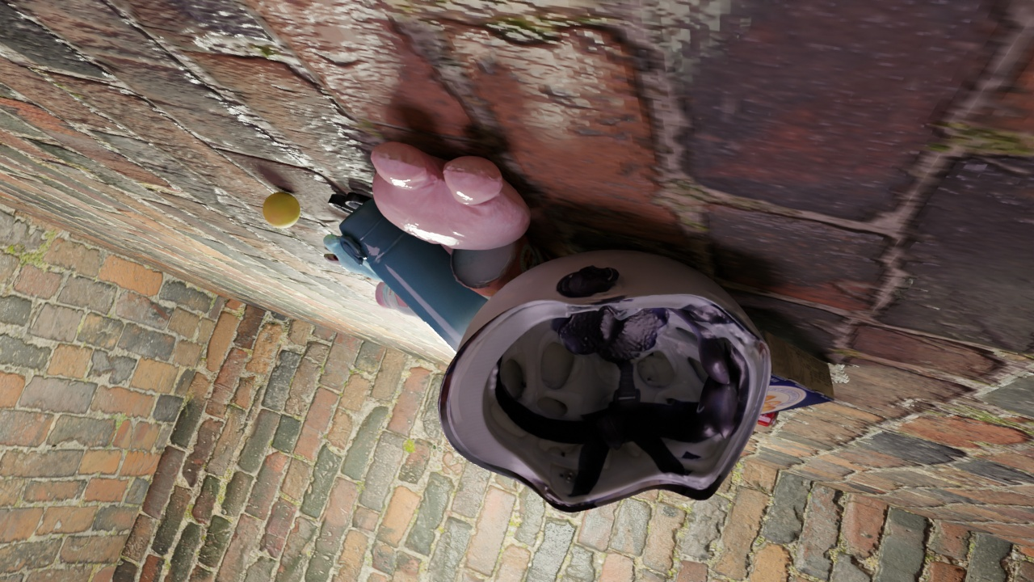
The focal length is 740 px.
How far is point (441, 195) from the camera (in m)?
0.507
